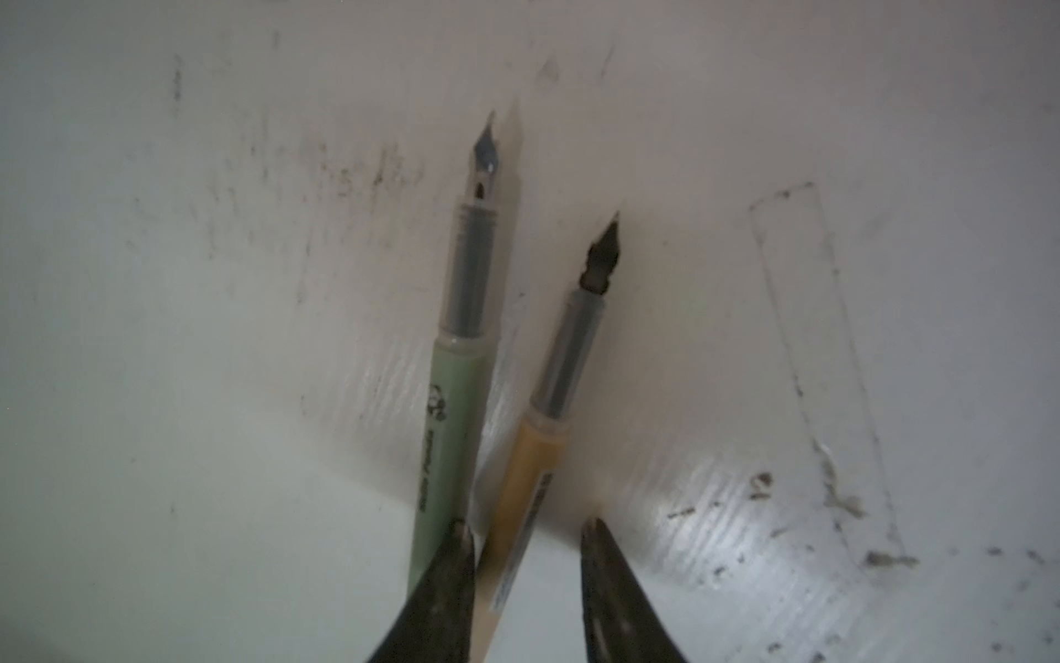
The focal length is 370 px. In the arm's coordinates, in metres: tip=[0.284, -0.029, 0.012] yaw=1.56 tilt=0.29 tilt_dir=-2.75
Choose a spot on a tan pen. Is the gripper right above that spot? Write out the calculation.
Tan pen: at (538, 454)
Spot straight below the gripper: (528, 539)
Offset right in the picture: about 0.003 m
Offset up in the picture: about 0.025 m
Picture right, in the arm's axes = (cos(yaw), sin(yaw)) = (cos(1.56), sin(1.56)) = (0.011, 1.000)
Picture up, in the arm's axes = (-sin(yaw), cos(yaw)) = (-1.000, 0.011)
Move = offset right * picture right + offset up * picture up = 0.003 * (0.011, 1.000) + 0.025 * (-1.000, 0.011) = (-0.025, 0.003) m
Target = tip + move = (0.284, -0.029) + (-0.025, 0.003) = (0.259, -0.026) m
Length of the move = sqrt((-0.025)^2 + 0.003^2) = 0.025 m
Lined up (within 0.02 m)? 0.025 >= 0.02, so no
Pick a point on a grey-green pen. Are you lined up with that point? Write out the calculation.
Grey-green pen: at (460, 367)
Spot straight below the gripper: (528, 539)
Offset right in the picture: about -0.015 m
Offset up in the picture: about 0.044 m
Picture right, in the arm's axes = (cos(yaw), sin(yaw)) = (cos(1.56), sin(1.56)) = (0.011, 1.000)
Picture up, in the arm's axes = (-sin(yaw), cos(yaw)) = (-1.000, 0.011)
Move = offset right * picture right + offset up * picture up = -0.015 * (0.011, 1.000) + 0.044 * (-1.000, 0.011) = (-0.044, -0.015) m
Target = tip + move = (0.284, -0.029) + (-0.044, -0.015) = (0.240, -0.044) m
Length of the move = sqrt((-0.044)^2 + (-0.015)^2) = 0.046 m
Lined up (within 0.02 m)? 0.046 >= 0.02, so no
